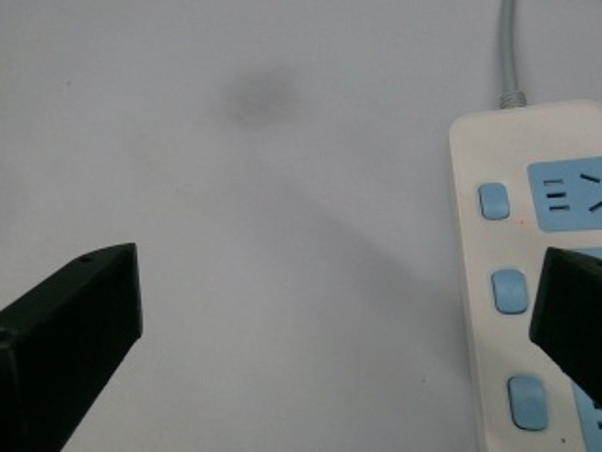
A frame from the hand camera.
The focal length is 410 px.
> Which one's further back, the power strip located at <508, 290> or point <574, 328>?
the power strip located at <508, 290>
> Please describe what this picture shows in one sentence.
Two black gripper fingers extend over a plain pale surface, with a white power strip bearing blue switches and socket panels on the right.
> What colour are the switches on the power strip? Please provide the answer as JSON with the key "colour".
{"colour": "blue"}
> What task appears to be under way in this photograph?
Possibly approaching or operating a power strip
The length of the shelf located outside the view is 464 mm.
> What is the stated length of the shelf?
464 mm
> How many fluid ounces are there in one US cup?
8 fluid ounces
